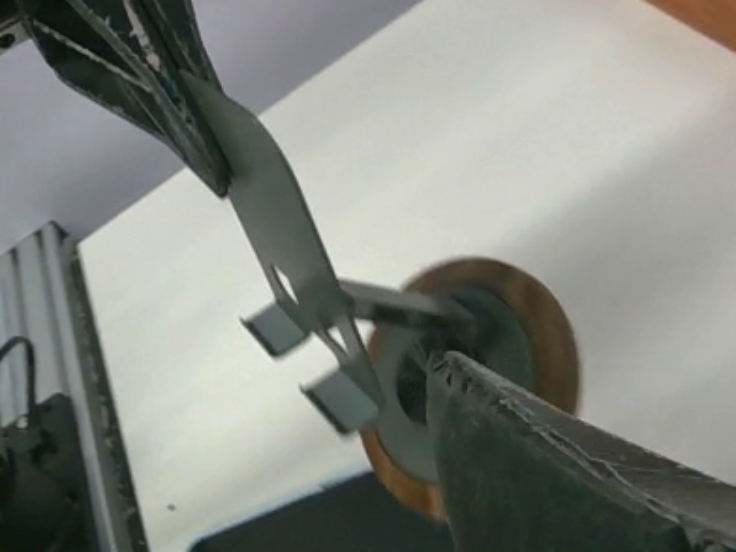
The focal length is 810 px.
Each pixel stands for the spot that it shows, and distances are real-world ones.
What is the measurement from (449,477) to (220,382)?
0.390 metres

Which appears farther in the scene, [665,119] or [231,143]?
[665,119]

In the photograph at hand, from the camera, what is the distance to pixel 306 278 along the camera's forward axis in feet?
0.782

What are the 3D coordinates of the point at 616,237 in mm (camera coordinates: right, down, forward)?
(128, -21, 464)

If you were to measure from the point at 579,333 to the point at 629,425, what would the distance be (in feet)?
0.185

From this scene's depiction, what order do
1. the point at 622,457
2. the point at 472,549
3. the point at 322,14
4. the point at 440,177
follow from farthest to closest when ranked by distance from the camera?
the point at 322,14 > the point at 440,177 > the point at 472,549 > the point at 622,457

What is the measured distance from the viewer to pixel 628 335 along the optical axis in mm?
428

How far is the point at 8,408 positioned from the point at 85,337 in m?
0.080

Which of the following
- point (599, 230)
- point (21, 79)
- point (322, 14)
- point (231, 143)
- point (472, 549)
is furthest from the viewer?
point (322, 14)

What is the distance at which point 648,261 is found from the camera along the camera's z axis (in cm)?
44.9

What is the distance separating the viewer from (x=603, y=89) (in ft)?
1.741

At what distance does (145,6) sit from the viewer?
0.211 meters

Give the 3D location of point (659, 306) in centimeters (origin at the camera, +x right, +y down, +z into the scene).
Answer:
(13.9, 1.5, 43.1)

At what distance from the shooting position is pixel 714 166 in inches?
18.39

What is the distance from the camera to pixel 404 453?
29.0cm

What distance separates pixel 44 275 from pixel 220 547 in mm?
341

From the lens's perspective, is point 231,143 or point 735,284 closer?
point 231,143

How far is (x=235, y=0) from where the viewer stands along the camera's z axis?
656 millimetres

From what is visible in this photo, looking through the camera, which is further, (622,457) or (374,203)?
(374,203)

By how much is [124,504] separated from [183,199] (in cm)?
25.8

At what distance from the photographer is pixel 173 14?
0.213m

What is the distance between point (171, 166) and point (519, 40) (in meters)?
0.321

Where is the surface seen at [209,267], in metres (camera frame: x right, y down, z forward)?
(-0.117, -0.006, 0.583)
